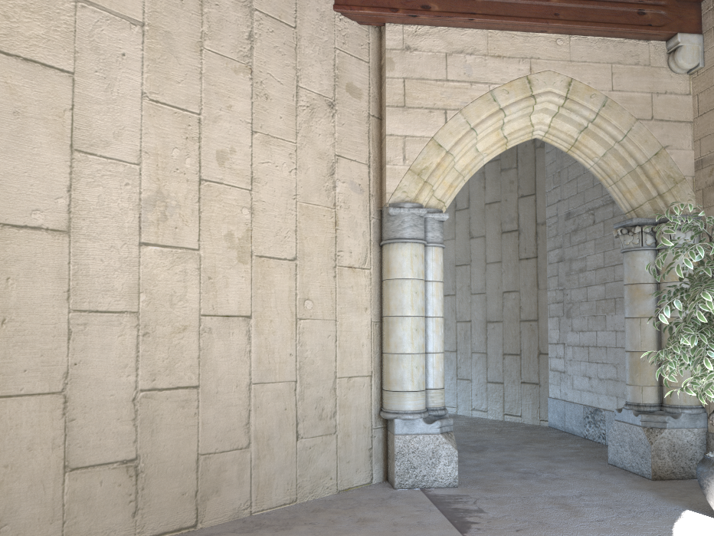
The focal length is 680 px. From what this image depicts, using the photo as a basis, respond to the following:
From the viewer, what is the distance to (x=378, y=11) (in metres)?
4.29

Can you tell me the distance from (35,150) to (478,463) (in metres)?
3.58

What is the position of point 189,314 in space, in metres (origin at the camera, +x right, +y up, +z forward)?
(-0.81, -0.23, 3.31)

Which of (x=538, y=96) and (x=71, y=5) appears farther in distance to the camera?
(x=538, y=96)

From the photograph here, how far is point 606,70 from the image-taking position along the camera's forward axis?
458 cm

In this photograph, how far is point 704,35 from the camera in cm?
453

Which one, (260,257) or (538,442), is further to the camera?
(538,442)

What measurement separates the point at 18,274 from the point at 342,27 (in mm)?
2530

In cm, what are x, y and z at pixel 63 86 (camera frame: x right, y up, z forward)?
(-123, 76, 292)

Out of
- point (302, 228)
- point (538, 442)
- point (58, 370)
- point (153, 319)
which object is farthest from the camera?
point (538, 442)

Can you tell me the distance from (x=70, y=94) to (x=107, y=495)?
67.9 inches

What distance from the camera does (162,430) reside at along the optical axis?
3145mm

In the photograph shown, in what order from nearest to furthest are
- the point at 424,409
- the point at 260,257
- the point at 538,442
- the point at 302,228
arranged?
the point at 260,257, the point at 302,228, the point at 424,409, the point at 538,442

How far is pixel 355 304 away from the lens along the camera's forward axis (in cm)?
422

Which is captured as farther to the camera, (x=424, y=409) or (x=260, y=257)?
(x=424, y=409)

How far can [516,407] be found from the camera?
725 centimetres

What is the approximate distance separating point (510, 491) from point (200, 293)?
86.1 inches

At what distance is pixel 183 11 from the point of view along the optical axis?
3.41 m

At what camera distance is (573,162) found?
21.2ft

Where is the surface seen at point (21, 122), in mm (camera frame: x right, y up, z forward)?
(-1346, 582, 2775)

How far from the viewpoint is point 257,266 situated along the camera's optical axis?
3649 millimetres

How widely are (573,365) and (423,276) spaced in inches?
110

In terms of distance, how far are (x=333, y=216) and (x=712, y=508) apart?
102 inches
